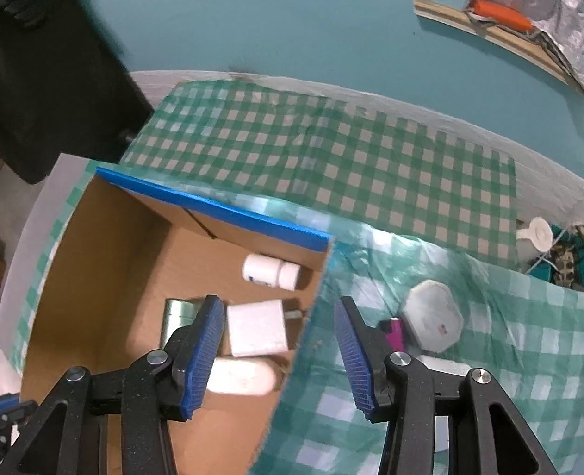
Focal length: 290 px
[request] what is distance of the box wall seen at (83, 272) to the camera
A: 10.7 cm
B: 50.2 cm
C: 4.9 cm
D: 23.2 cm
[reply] D
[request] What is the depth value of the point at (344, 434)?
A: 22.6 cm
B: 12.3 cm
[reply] A
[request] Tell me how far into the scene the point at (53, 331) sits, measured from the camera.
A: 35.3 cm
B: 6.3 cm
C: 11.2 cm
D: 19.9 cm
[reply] D
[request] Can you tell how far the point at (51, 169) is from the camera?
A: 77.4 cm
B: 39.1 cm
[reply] A
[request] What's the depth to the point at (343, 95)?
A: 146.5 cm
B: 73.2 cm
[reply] B
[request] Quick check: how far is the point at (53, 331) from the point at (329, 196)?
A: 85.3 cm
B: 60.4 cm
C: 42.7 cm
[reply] B
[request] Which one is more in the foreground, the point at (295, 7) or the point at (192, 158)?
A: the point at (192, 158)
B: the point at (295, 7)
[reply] B
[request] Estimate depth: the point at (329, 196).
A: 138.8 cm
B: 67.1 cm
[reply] B
